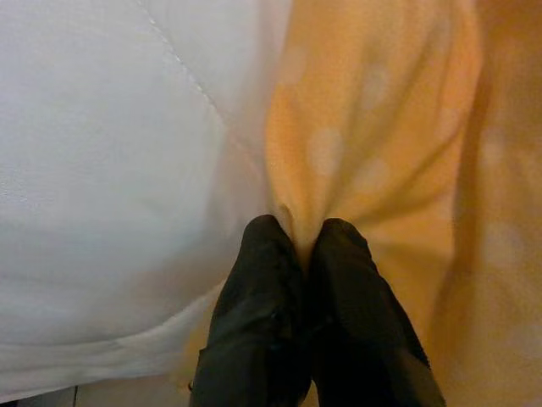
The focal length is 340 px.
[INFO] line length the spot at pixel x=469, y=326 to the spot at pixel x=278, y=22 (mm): 97
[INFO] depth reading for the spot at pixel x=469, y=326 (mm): 98
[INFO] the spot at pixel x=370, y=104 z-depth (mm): 83
